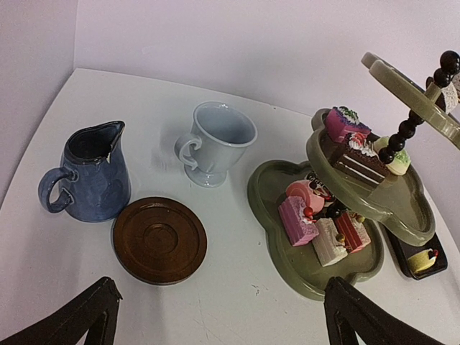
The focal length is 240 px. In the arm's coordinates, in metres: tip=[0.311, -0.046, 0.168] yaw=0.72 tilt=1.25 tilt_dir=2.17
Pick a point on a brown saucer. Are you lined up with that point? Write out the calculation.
Brown saucer: at (160, 242)
Where the gripper would land if it went straight down: (165, 331)
Gap right in the picture ≈ -0.018 m
Gap up in the picture ≈ 0.098 m
Picture right, in the arm's axes = (cos(yaw), sin(yaw)) = (cos(0.72), sin(0.72)) = (0.752, 0.659)
Picture up, in the arm's axes = (-sin(yaw), cos(yaw)) = (-0.659, 0.752)
Move = gap right · picture right + gap up · picture up = -0.018 · (0.752, 0.659) + 0.098 · (-0.659, 0.752) = (-0.078, 0.062) m
Target = tip + move = (0.311, -0.046) + (-0.078, 0.062) = (0.233, 0.016) m
Length of the move = √((-0.078)² + 0.062²) = 0.100 m
Lined up (within 0.02 m)? 0.100 ≥ 0.02, so no
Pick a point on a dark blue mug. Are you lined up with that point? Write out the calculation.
Dark blue mug: at (91, 176)
Where the gripper would land if it went straight down: (165, 331)
Gap right in the picture ≈ -0.103 m
Gap up in the picture ≈ 0.119 m
Picture right, in the arm's axes = (cos(yaw), sin(yaw)) = (cos(0.72), sin(0.72)) = (0.752, 0.659)
Picture up, in the arm's axes = (-sin(yaw), cos(yaw)) = (-0.659, 0.752)
Move = gap right · picture right + gap up · picture up = -0.103 · (0.752, 0.659) + 0.119 · (-0.659, 0.752) = (-0.156, 0.022) m
Target = tip + move = (0.311, -0.046) + (-0.156, 0.022) = (0.155, -0.024) m
Length of the move = √((-0.156)² + 0.022²) = 0.158 m
Lined up (within 0.02 m)? 0.158 ≥ 0.02, so no
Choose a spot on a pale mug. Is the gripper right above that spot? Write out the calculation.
Pale mug: at (216, 141)
Where the gripper would land if it went straight down: (165, 331)
Gap right in the picture ≈ 0.018 m
Gap up in the picture ≈ 0.192 m
Picture right, in the arm's axes = (cos(yaw), sin(yaw)) = (cos(0.72), sin(0.72)) = (0.752, 0.659)
Picture up, in the arm's axes = (-sin(yaw), cos(yaw)) = (-0.659, 0.752)
Move = gap right · picture right + gap up · picture up = 0.018 · (0.752, 0.659) + 0.192 · (-0.659, 0.752) = (-0.113, 0.156) m
Target = tip + move = (0.311, -0.046) + (-0.113, 0.156) = (0.198, 0.110) m
Length of the move = √((-0.113)² + 0.156²) = 0.193 m
Lined up (within 0.02 m)? 0.193 ≥ 0.02, so no
